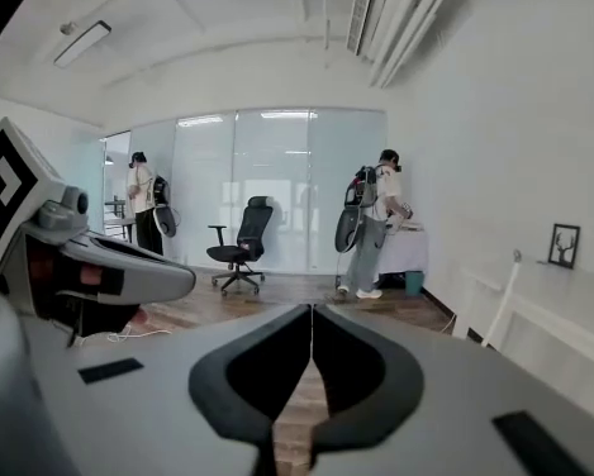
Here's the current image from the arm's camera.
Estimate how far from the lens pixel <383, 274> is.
About 204 cm.
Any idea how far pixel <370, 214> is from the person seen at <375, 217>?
Straight line: 5 cm.
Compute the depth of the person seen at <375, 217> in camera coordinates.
Its depth is about 159 cm.
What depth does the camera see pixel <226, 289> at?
Maybe 216 cm.
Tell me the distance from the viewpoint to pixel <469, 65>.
Looks like 77 cm.
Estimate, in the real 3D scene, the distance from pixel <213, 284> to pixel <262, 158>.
Somewhere around 174 cm.
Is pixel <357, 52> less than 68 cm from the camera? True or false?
false
